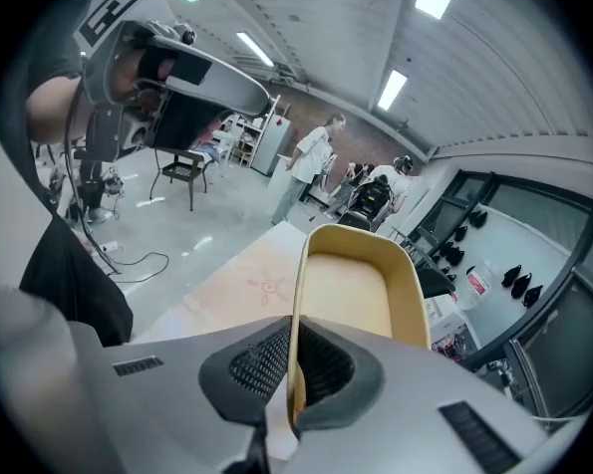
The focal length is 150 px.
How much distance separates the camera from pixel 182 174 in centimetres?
149.5

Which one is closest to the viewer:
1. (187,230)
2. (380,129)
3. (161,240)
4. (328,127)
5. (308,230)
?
(161,240)

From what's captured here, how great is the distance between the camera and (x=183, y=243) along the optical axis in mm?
1380

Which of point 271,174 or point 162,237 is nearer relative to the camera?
point 162,237

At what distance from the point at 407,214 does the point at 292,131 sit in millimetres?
4106

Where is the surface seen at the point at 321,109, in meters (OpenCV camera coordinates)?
(0.779, -4.030, 3.943)

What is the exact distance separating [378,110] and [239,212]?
455.2 cm

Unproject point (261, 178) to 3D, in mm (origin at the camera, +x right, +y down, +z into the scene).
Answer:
(-1012, -1704, 4215)

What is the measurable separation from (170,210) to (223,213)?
0.73 meters

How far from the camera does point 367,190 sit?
1.38 metres

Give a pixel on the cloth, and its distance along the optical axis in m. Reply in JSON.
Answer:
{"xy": [239, 283], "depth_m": 0.380}

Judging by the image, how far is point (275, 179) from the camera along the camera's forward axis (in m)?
3.59

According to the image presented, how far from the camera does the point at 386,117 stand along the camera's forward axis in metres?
3.24

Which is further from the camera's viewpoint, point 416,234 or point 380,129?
point 380,129

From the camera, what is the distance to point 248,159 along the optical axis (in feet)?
14.71

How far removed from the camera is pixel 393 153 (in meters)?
3.82

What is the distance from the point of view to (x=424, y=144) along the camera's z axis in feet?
10.52

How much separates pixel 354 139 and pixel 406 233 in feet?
10.25

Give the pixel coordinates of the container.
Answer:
(358,283)
